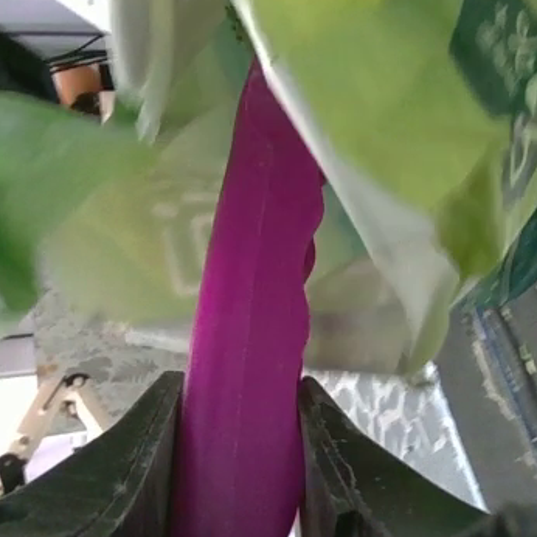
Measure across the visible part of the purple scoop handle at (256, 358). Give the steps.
Real span ≈ 1.9 cm
Endpoints: (191, 354), (301, 362)
Apparent span = √((301 - 191)² + (362 - 354)²) = 110 px
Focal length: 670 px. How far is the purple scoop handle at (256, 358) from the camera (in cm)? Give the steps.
Depth = focal length × real span / apparent span = 670 × 1.9 / 110 = 11.6 cm
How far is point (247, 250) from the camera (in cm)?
12.5
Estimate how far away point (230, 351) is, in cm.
11.7
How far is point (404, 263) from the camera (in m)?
0.128
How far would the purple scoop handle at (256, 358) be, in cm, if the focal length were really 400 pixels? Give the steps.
Depth = focal length × real span / apparent span = 400 × 1.9 / 110 = 6.9 cm
